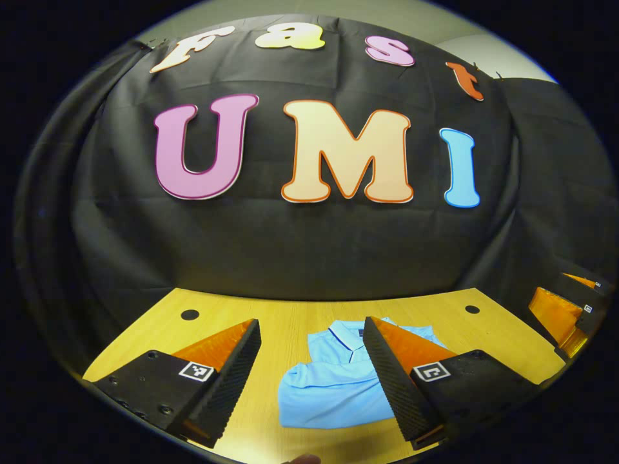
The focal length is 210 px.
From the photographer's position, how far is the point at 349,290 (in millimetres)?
562

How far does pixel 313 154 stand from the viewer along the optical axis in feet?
1.51

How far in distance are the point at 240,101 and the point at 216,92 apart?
0.379ft

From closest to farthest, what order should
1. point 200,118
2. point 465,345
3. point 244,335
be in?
1. point 244,335
2. point 465,345
3. point 200,118

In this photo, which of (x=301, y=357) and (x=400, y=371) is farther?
(x=301, y=357)

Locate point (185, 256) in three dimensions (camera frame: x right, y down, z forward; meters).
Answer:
(-0.358, 0.077, 0.513)

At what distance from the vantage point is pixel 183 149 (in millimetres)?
431

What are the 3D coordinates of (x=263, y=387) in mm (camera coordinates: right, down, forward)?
(-85, 311, 257)

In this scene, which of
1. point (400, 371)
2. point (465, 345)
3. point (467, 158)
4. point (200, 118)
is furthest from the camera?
point (467, 158)

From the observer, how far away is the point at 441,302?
50.8cm

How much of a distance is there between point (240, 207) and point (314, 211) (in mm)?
182

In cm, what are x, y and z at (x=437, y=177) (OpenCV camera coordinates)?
(36.1, -17.8, 48.5)

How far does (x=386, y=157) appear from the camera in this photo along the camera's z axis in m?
0.47

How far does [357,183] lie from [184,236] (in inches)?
19.07

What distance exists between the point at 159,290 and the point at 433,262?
0.90 meters

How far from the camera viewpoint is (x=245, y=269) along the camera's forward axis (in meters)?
0.53

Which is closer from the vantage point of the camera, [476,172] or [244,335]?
[244,335]

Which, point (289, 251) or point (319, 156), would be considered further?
point (289, 251)

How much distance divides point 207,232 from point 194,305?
24.4 cm

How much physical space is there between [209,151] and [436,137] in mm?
631

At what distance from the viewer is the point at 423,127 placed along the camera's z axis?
0.46 m

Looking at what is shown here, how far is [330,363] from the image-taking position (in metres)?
0.31

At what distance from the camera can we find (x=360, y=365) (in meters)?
0.30
